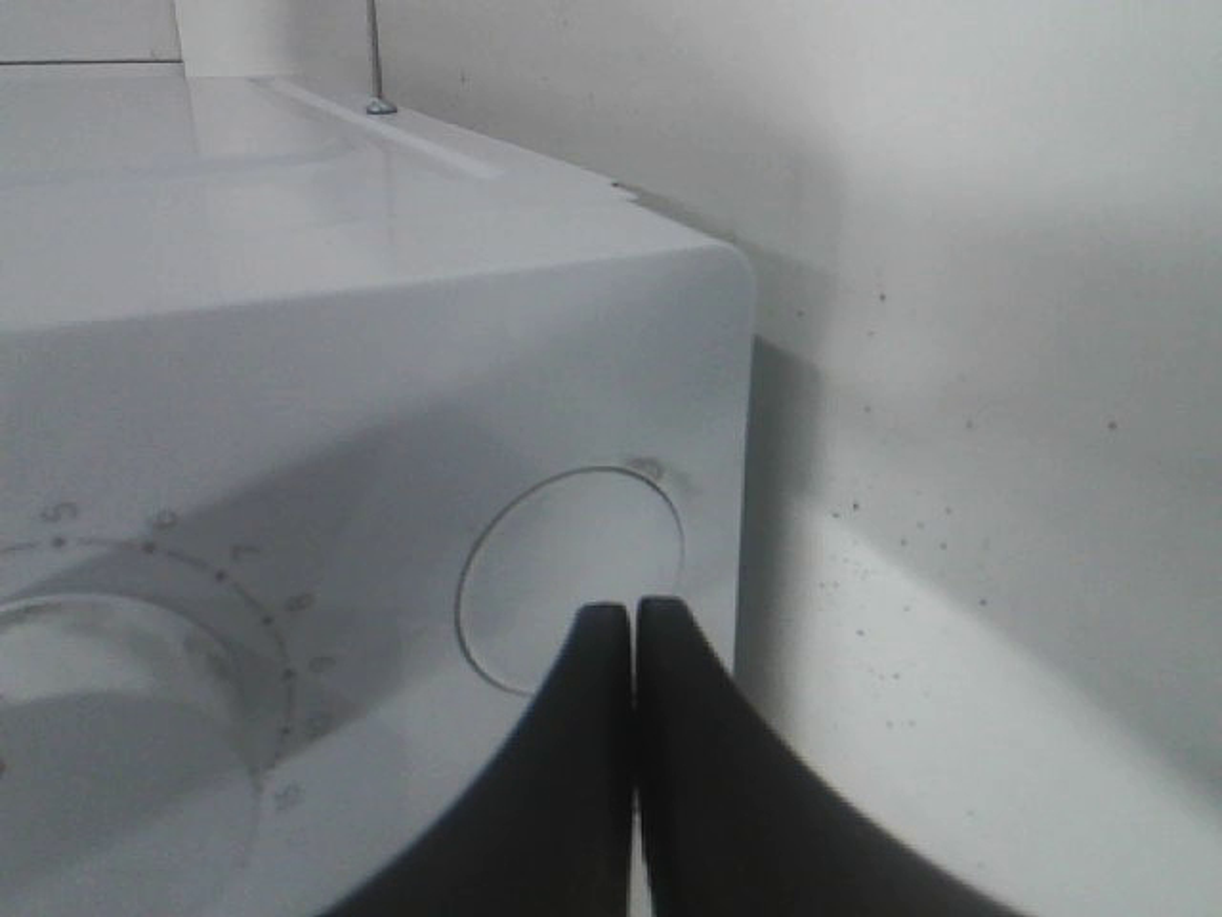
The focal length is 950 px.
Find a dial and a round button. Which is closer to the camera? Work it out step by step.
Dial: pixel (96, 709), depth ≈ 8.8 cm
Round button: pixel (556, 554), depth ≈ 12.1 cm
Compare the depths: 8.8 < 12.1
Answer: dial
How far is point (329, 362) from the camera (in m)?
0.100
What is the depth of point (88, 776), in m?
0.089
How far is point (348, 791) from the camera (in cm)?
12.2
